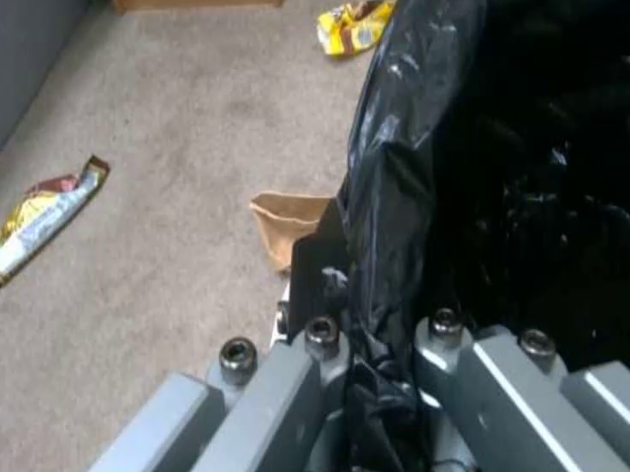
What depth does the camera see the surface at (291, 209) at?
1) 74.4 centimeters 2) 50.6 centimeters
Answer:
2
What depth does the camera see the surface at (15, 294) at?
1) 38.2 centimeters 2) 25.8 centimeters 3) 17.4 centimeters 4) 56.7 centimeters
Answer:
4
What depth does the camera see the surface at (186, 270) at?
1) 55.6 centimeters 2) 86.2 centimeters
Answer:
1
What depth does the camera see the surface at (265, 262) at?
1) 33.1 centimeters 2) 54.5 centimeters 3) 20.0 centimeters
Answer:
2
